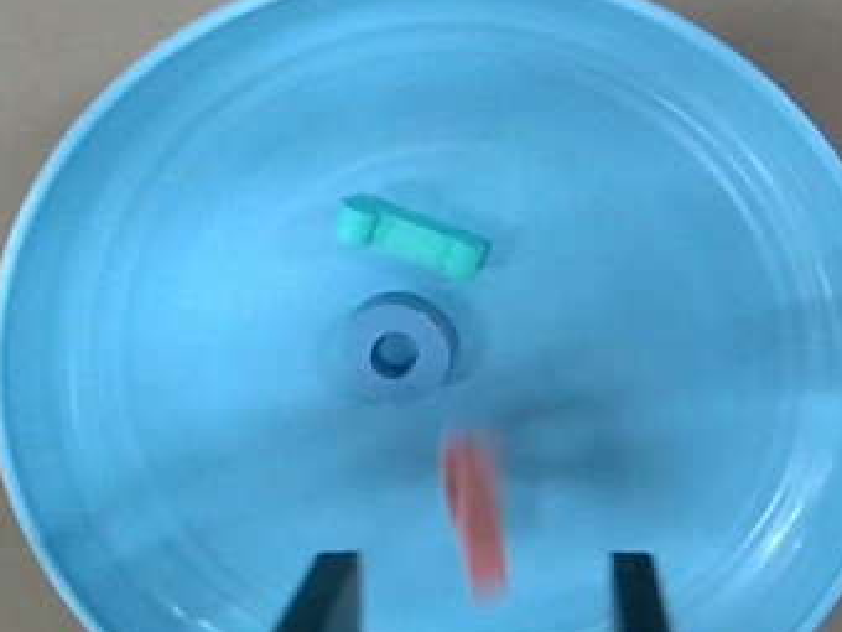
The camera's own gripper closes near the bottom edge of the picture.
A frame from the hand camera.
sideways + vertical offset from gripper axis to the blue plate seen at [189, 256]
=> left: 6.8 cm and up: 5.4 cm
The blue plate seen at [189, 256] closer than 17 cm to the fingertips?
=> yes
